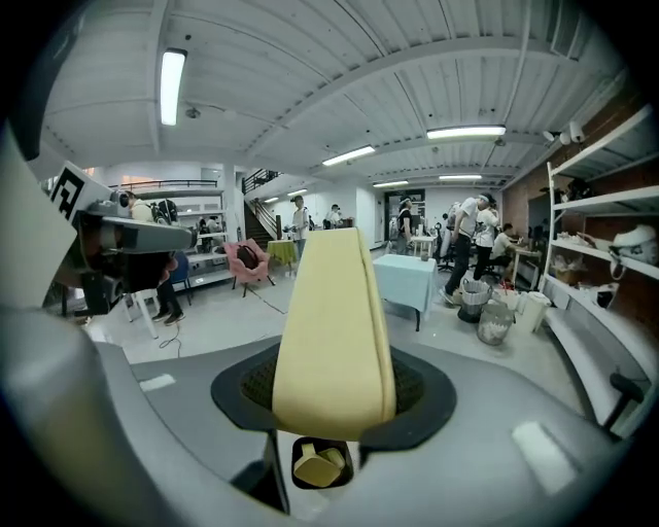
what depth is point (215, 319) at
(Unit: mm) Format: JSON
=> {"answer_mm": 1597}
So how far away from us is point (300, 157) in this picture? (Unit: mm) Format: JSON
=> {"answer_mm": 3735}
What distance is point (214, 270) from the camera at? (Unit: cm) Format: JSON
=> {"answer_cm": 303.8}
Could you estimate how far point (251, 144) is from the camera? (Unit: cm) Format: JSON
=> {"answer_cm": 273.8}
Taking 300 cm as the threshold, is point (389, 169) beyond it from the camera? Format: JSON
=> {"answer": true}
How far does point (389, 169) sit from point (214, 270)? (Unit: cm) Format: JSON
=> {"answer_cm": 579.1}
